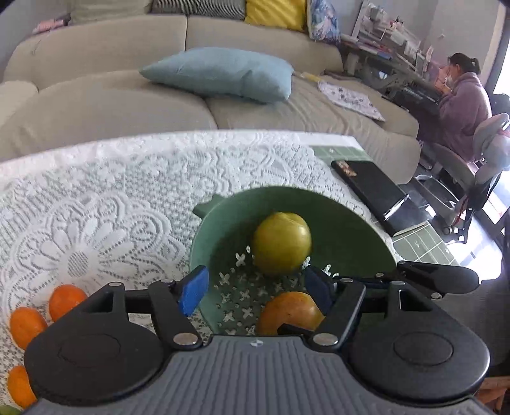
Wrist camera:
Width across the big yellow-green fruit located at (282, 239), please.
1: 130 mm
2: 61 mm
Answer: 2
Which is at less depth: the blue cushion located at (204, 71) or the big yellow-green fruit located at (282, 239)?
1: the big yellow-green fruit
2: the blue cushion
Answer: 1
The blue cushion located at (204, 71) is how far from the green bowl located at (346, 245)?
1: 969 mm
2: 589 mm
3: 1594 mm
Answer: 2
